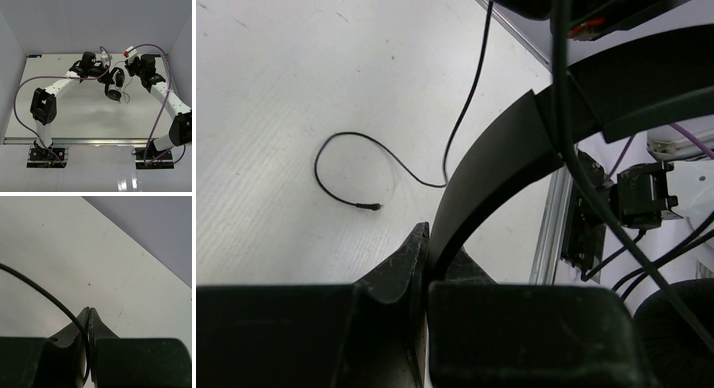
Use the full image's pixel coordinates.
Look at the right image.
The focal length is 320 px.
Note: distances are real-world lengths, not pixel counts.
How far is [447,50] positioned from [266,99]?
0.247 m

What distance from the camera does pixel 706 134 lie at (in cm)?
65.4

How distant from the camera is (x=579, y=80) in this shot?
6.6cm

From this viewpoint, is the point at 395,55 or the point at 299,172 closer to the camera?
the point at 299,172

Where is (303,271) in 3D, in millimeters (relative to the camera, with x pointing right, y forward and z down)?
(-134, 290, 69)

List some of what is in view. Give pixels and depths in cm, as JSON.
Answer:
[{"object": "headband", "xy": [495, 154], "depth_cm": 7.5}]

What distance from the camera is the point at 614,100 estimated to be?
5.9cm

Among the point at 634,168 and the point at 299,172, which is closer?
the point at 299,172

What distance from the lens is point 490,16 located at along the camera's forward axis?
498mm

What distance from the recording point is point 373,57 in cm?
37.0

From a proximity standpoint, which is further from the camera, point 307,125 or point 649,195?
point 649,195

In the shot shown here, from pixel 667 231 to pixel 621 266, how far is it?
0.707 ft

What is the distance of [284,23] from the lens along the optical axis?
0.320 m

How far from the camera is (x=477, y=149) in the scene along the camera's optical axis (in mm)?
85

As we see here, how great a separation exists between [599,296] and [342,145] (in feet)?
1.086

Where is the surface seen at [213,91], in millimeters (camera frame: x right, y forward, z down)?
(-206, 275, -92)

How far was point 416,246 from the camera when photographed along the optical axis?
111 millimetres

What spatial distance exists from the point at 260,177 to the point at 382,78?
17.7 centimetres
